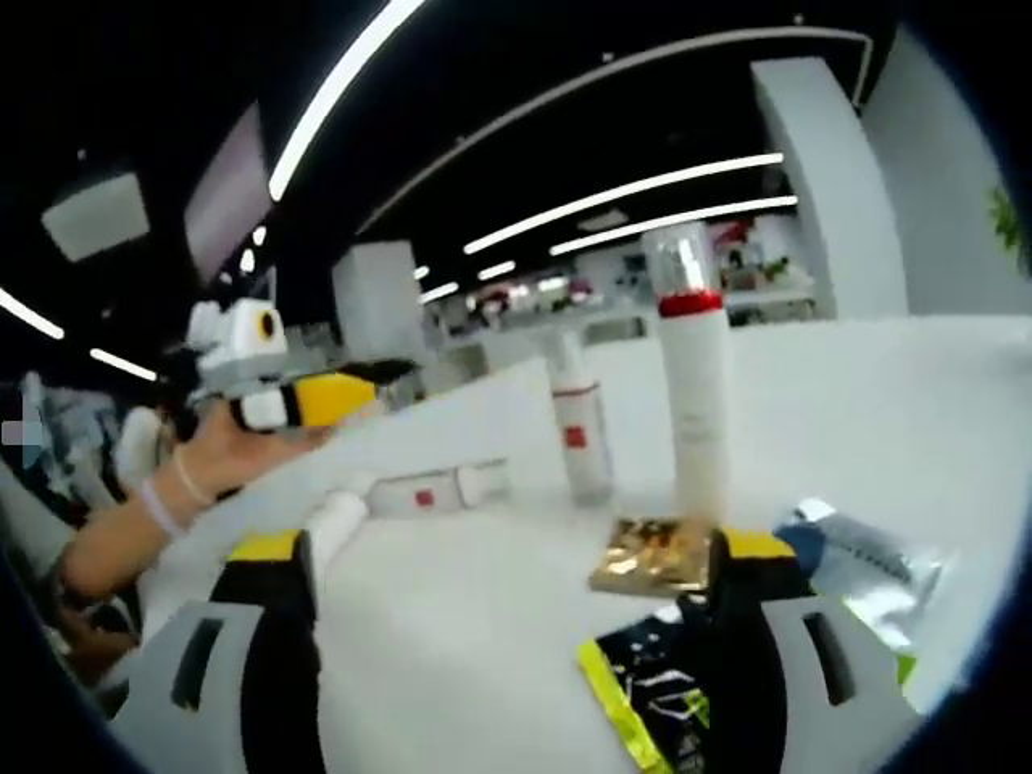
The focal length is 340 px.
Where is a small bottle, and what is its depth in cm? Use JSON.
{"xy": [574, 387], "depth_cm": 21.2}
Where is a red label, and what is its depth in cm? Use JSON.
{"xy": [574, 434], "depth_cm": 21.7}
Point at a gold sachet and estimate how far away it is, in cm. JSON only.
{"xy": [657, 557], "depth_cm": 15.4}
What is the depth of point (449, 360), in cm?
359.8
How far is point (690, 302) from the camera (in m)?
0.156
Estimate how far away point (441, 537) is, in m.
0.224
